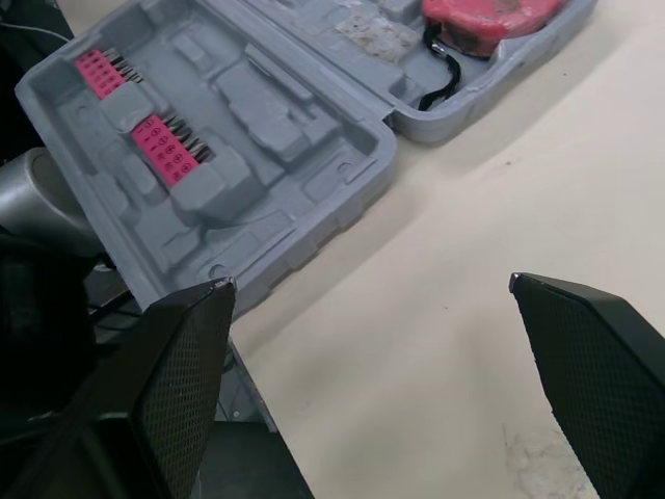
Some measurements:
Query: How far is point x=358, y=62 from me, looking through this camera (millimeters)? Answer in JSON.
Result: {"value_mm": 197}
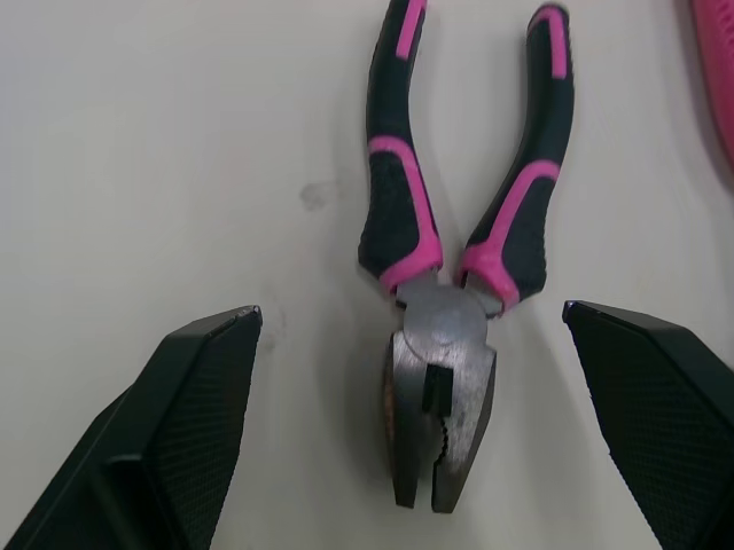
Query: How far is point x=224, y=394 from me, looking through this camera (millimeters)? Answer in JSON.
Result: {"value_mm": 77}
